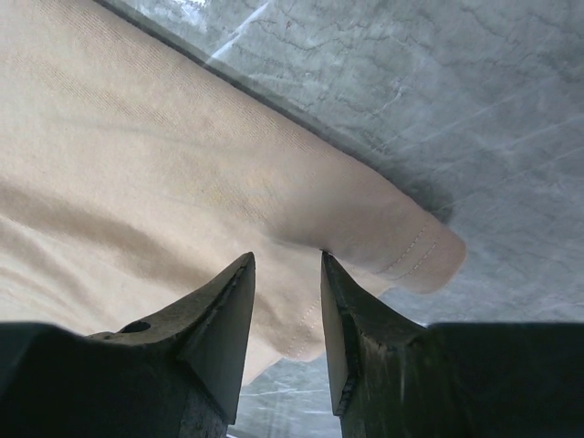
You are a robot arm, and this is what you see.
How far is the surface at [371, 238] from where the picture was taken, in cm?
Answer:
14.9
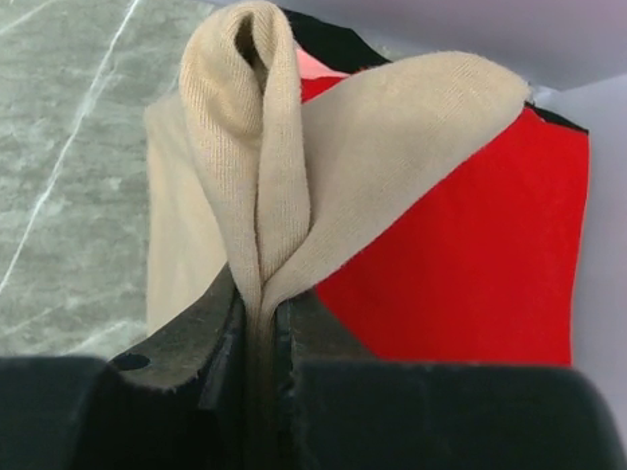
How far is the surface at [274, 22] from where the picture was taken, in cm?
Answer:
11.3
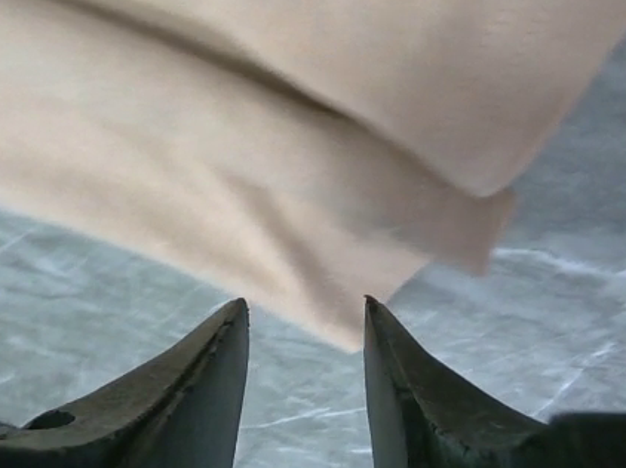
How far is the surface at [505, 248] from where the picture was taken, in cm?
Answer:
17.3
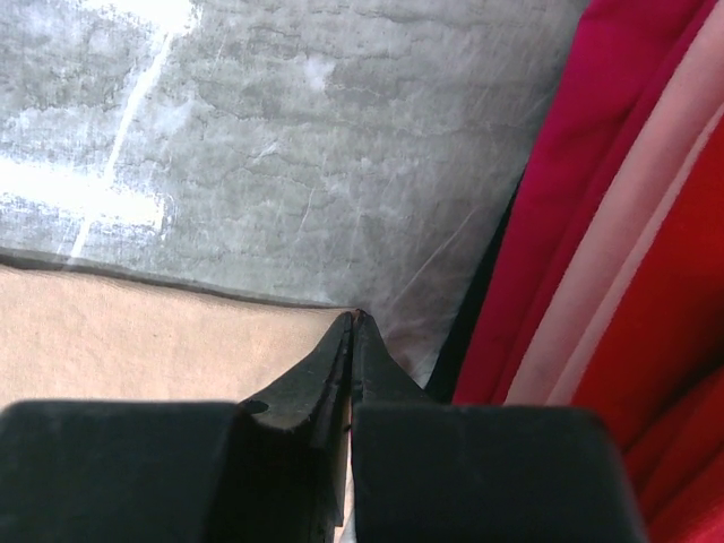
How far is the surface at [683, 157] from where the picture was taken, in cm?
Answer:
8.4
